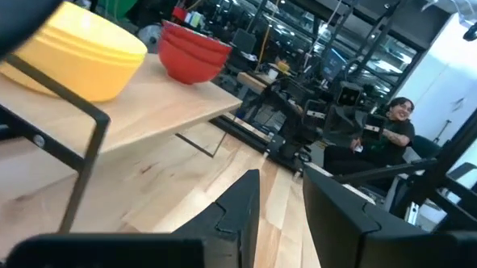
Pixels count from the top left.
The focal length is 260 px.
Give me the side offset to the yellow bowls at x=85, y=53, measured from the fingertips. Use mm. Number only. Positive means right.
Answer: -143
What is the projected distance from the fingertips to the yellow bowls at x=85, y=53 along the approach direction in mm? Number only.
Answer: 108
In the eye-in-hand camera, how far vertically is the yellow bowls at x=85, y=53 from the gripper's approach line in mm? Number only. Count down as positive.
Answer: -48
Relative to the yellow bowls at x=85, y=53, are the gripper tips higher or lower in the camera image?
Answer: lower
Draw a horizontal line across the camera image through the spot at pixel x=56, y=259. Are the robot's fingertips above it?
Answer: yes
